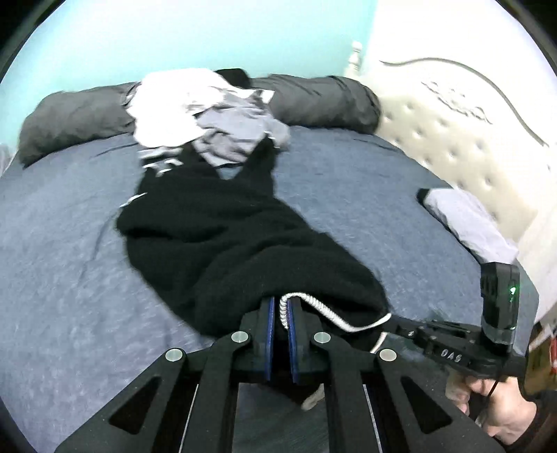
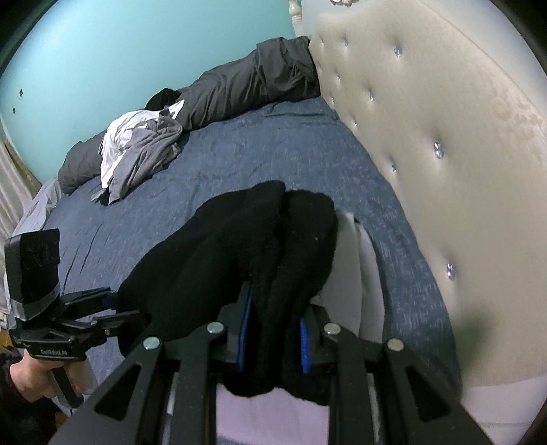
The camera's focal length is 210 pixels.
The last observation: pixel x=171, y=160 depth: 68.9 centimeters
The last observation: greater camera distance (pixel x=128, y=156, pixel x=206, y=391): pixel x=128, y=156
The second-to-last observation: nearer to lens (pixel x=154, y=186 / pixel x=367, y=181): pixel x=154, y=186
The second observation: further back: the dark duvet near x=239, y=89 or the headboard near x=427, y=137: the dark duvet
